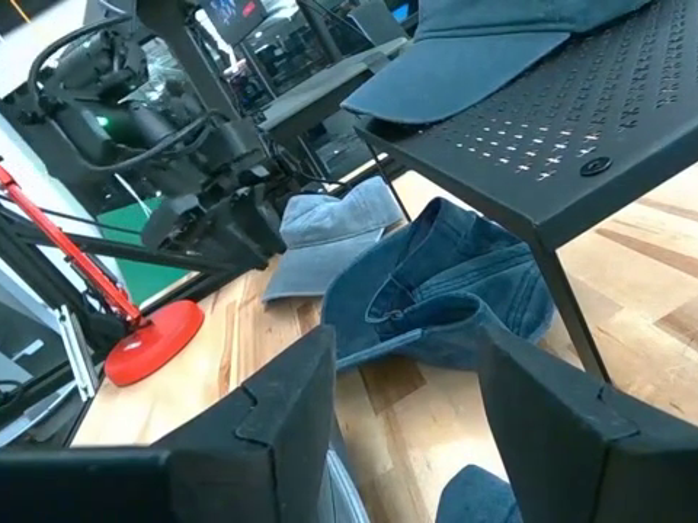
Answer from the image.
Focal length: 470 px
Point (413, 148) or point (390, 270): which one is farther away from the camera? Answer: point (390, 270)
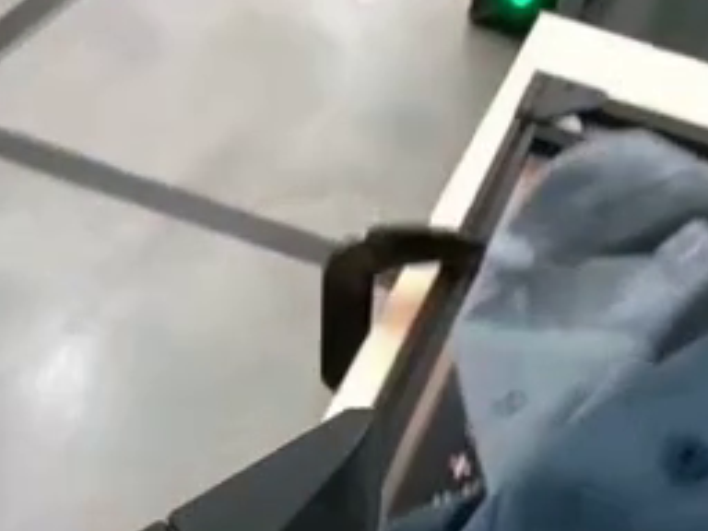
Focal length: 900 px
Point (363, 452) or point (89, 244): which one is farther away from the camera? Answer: point (89, 244)
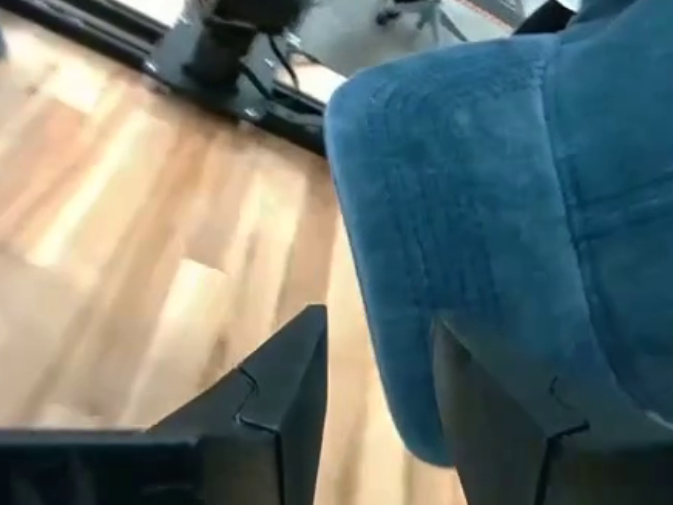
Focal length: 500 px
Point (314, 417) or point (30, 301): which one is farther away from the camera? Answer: point (30, 301)
